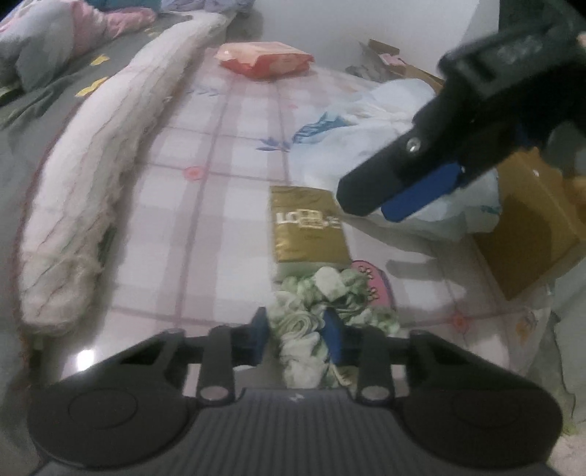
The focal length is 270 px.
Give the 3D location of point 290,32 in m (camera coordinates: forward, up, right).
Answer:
(1.443, 1.479, -0.050)

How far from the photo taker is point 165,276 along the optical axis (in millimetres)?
165

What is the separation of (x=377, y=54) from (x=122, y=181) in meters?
1.924

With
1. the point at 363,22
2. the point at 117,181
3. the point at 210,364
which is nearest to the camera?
the point at 210,364

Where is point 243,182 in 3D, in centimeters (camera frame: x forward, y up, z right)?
(24.2, 6.0, -5.0)

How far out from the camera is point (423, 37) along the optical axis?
4.292ft

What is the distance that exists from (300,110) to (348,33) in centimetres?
175.3

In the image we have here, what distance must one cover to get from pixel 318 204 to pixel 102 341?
0.177m

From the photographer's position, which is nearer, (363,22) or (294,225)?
(294,225)

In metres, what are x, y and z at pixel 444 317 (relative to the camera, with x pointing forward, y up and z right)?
(0.204, -0.059, 0.124)

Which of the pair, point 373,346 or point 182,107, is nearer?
point 373,346

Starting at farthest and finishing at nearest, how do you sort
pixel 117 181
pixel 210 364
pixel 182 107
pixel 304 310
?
pixel 182 107 → pixel 117 181 → pixel 304 310 → pixel 210 364

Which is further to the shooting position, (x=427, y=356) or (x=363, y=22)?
(x=363, y=22)

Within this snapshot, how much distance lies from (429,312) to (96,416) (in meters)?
0.225

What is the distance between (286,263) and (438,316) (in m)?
0.138

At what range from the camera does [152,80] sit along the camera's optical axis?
0.777ft

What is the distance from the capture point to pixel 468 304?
0.721 feet

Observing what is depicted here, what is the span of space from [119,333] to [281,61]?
1.654 ft

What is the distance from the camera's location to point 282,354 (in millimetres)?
131

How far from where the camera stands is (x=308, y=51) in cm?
157.4

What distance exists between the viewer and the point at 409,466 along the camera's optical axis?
3.5cm

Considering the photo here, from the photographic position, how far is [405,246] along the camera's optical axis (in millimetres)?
241

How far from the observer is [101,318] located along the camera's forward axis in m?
0.132
